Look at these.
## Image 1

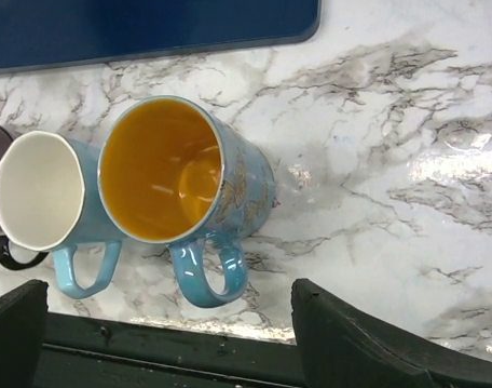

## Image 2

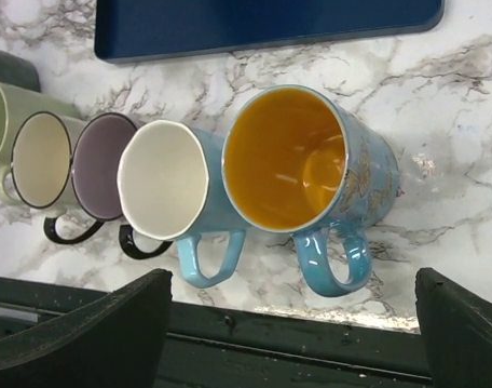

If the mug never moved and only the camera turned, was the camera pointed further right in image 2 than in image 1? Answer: no
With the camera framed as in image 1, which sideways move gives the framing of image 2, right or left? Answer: left
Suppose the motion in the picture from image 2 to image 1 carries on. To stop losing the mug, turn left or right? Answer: left
